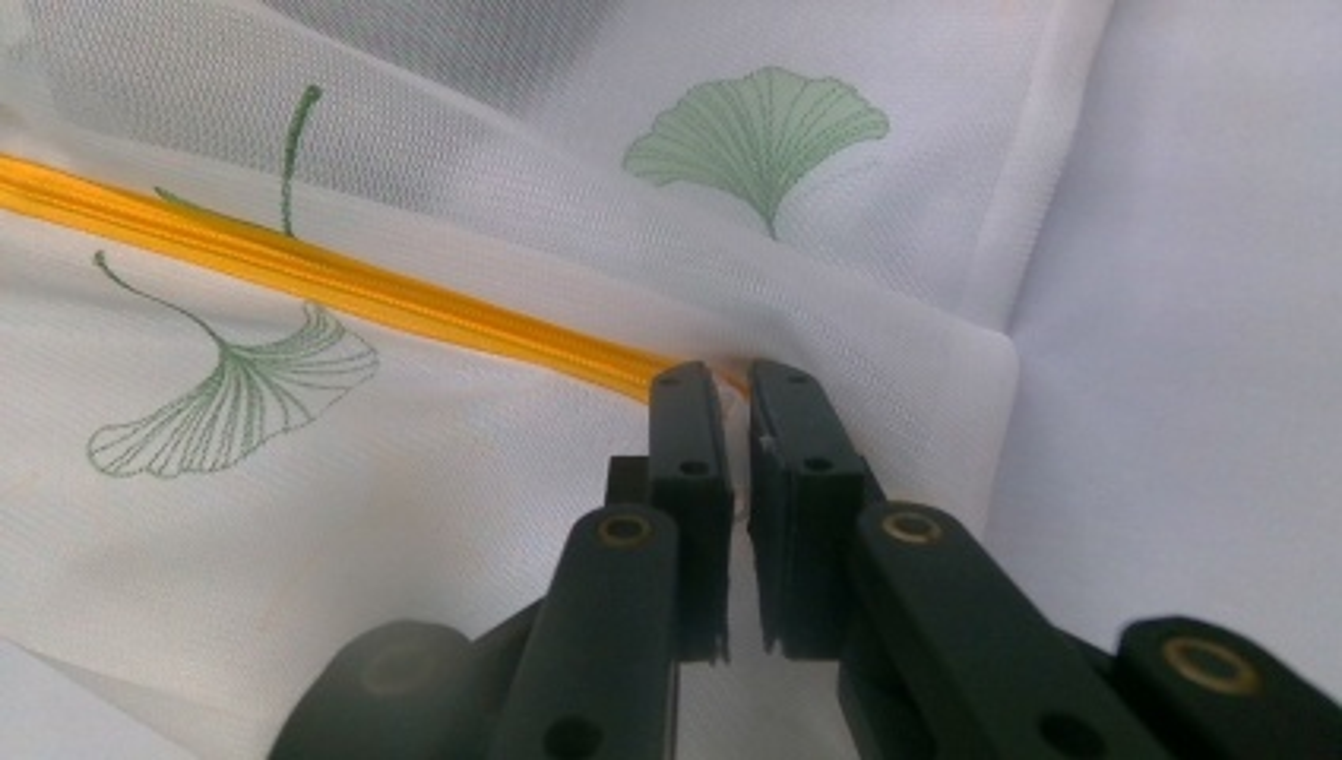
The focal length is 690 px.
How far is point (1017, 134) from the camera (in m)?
0.14
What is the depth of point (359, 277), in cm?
14.0
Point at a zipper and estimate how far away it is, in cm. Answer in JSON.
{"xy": [204, 239], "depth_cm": 14.9}
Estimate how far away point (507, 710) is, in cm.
5.1
